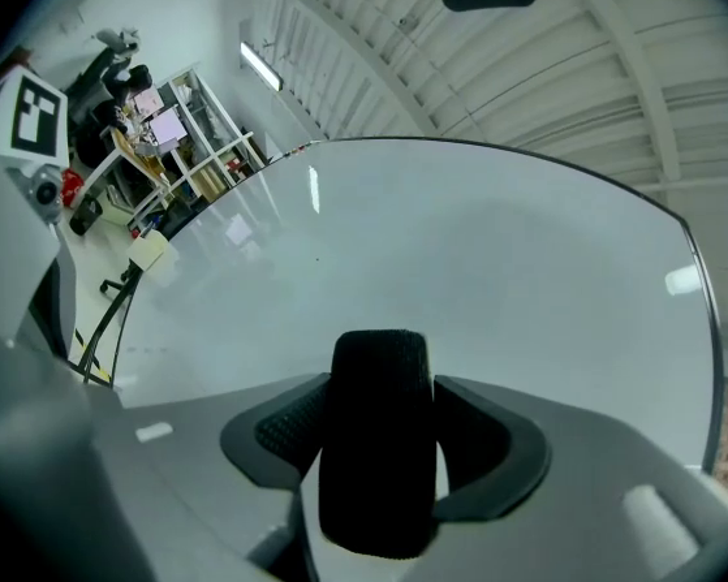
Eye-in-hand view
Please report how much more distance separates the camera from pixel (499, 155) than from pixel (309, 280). 0.066m
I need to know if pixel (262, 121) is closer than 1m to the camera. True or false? false
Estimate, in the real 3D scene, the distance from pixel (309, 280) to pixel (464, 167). 0.302m
